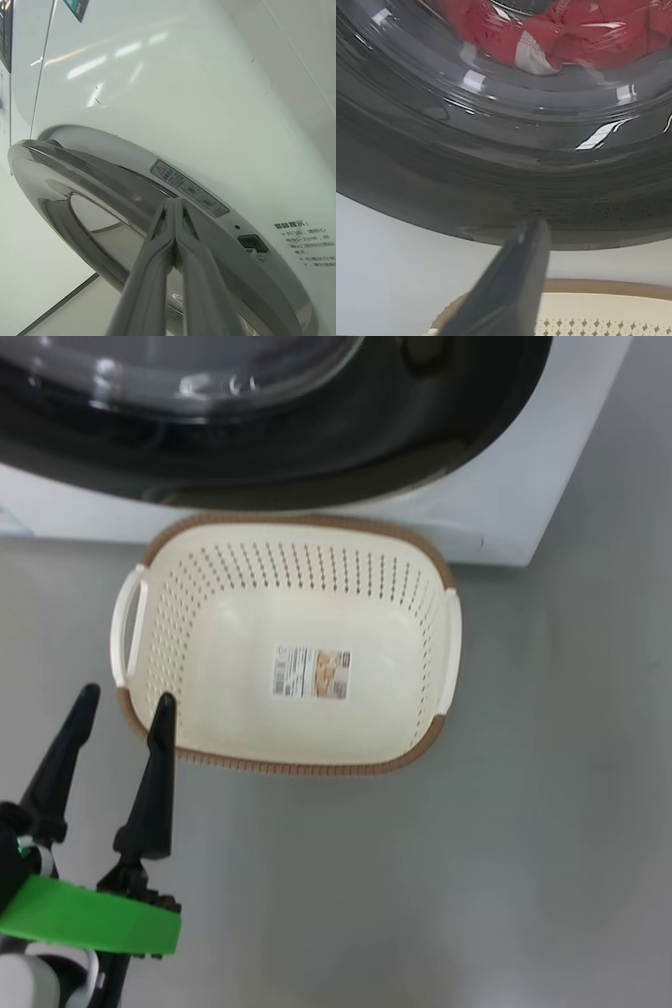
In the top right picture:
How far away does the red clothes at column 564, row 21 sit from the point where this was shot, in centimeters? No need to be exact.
38
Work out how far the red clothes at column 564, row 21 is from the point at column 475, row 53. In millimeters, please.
73
